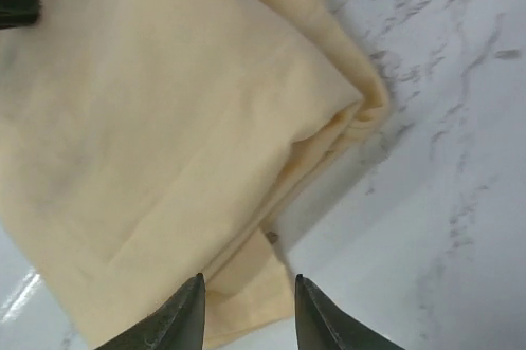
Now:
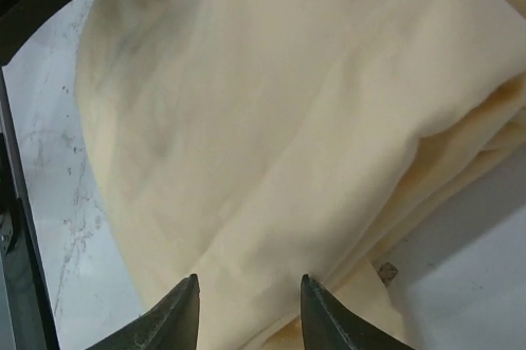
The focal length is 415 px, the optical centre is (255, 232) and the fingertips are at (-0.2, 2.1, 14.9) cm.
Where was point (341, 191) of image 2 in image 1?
[246, 181]
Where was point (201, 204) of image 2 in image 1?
[123, 202]
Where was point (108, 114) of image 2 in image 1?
[0, 127]
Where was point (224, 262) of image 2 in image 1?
[146, 245]
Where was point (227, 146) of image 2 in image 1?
[145, 155]
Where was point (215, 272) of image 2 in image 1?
[138, 254]
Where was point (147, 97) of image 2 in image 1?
[51, 113]
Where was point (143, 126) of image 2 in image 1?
[48, 138]
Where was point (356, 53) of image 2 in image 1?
[249, 90]
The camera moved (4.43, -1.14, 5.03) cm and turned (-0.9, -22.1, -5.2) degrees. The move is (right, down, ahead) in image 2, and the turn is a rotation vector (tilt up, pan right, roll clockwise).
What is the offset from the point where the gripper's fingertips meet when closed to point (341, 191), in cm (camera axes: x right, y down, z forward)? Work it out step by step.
In image 1: (246, 181)
Lens distortion: small
With the camera's turn undone = (246, 181) rotated by (0.9, 22.1, 5.2) degrees = (419, 177)
Parallax in x = 419 - 341 = 78 px
Pixels from centre = 419 - 255 = 164 px
Depth = (focal length * move right - pixels from centre * move ahead) / parallax = (415 * 4.43 - 164 * 5.03) / 78 = (1838.45 - 824.92) / 78 = 1013.53 / 78 = 13.0 cm
Right of the camera = (x - centre x) * depth / focal length = (341 - 255) * 13.0 / 415 = 2.7 cm
Down from the camera = (y - centre y) * depth / focal length = (191 - 232) * 13.0 / 415 = -1.3 cm
Offset = (right, down, depth) - fingertips = (2.7, -1.3, 13.0) - (-0.2, 2.1, 14.9) = (2.9, -3.4, -1.9) cm
Is that point where the fingertips would close? no
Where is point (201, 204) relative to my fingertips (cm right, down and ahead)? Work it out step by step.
In image 1: (123, 202)
Lens distortion: small
With the camera's turn undone = (123, 202) rotated by (0.9, 22.1, 5.2) degrees = (290, 193)
Parallax in x = 290 - 201 = 89 px
Pixels from centre = 290 - 255 = 35 px
Depth = (focal length * move right - pixels from centre * move ahead) / parallax = (415 * 4.43 - 35 * 5.03) / 89 = (1838.45 - 176.05) / 89 = 1662.4 / 89 = 18.7 cm
Right of the camera = (x - centre x) * depth / focal length = (201 - 255) * 18.7 / 415 = -2.4 cm
Down from the camera = (y - centre y) * depth / focal length = (204 - 232) * 18.7 / 415 = -1.3 cm
Offset = (right, down, depth) - fingertips = (-2.4, -1.3, 18.7) - (-0.2, 2.1, 14.9) = (-2.2, -3.4, 3.8) cm
Is that point where the fingertips would close? no
